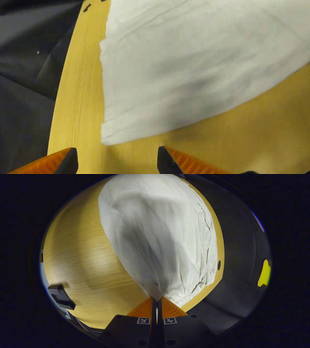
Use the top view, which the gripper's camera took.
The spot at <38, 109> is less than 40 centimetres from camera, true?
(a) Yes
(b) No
b
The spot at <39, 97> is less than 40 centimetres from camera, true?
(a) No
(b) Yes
a
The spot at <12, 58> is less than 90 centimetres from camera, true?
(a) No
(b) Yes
b
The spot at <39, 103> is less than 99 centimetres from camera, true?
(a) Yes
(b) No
a
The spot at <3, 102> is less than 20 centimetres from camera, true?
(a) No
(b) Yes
a
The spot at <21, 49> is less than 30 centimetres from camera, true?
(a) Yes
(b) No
b
